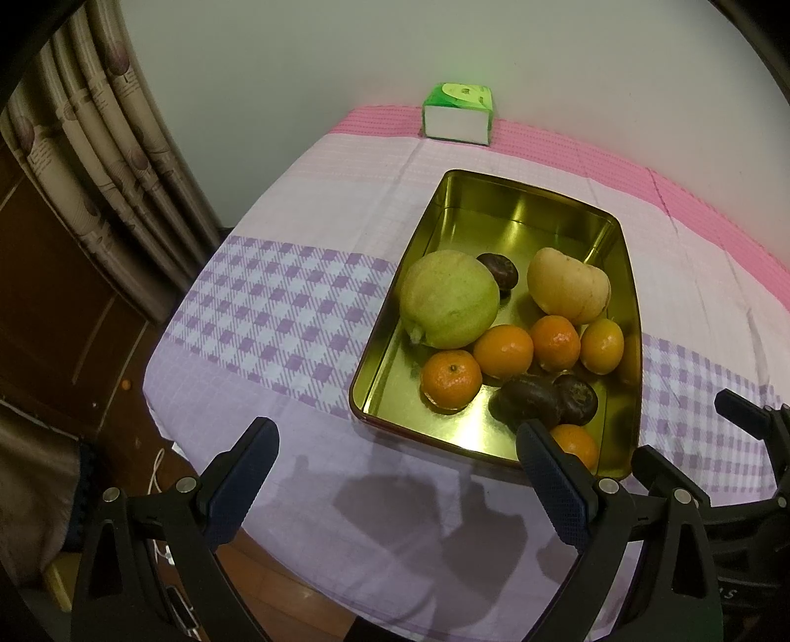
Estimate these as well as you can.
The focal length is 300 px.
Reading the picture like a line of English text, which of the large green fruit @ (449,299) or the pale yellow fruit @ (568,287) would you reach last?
The pale yellow fruit.

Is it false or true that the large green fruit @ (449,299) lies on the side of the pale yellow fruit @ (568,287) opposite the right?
True.

